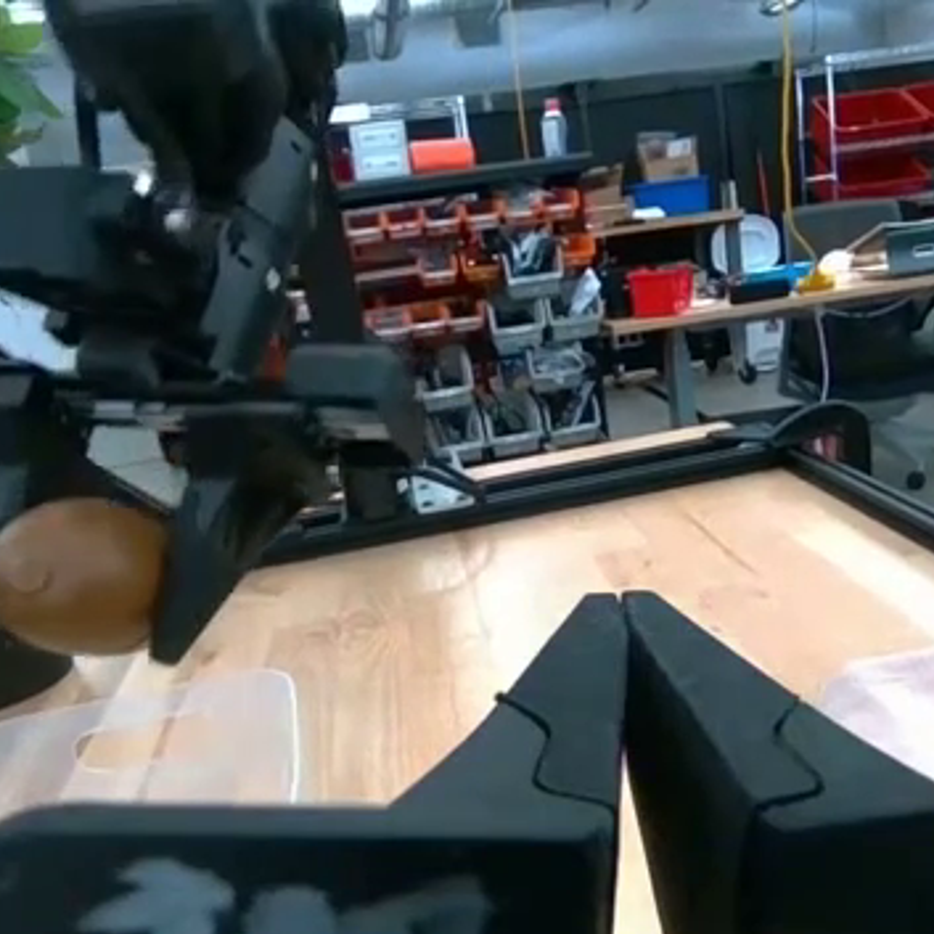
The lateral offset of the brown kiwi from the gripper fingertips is 15 cm left.
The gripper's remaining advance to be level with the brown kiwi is 13 cm.
